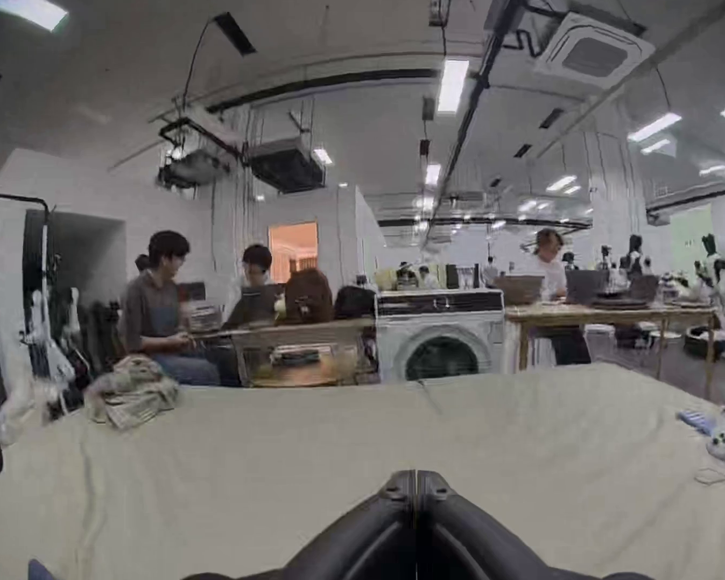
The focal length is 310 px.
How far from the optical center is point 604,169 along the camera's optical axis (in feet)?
15.489

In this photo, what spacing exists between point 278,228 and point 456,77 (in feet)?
14.884

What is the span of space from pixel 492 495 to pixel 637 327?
4026 millimetres

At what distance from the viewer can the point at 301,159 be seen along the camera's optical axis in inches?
204.02

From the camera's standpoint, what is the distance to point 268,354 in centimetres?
206.5

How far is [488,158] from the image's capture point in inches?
292.70

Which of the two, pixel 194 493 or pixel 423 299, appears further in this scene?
pixel 423 299

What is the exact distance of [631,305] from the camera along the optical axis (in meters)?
1.142

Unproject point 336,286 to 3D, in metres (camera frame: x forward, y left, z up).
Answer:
(6.329, 0.545, 0.073)

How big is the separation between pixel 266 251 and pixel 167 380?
1.513 meters

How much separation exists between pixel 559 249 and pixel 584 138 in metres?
5.460

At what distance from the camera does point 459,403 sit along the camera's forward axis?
27.56 inches

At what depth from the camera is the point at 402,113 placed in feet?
19.620

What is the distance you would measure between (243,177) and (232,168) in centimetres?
31.6

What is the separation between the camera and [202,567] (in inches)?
9.06

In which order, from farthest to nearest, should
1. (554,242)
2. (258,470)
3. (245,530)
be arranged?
1. (554,242)
2. (258,470)
3. (245,530)

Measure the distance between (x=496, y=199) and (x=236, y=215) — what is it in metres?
6.373

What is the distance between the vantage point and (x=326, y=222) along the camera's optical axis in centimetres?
632.5

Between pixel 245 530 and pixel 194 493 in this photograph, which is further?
pixel 194 493

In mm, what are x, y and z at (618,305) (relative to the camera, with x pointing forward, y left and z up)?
(1163, -1268, -29)

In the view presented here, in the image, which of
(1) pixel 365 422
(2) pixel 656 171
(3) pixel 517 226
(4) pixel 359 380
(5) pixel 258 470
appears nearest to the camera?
(5) pixel 258 470

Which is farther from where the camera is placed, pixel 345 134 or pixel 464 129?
pixel 345 134

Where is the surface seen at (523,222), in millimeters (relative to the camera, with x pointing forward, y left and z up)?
(7448, -4279, 1972)
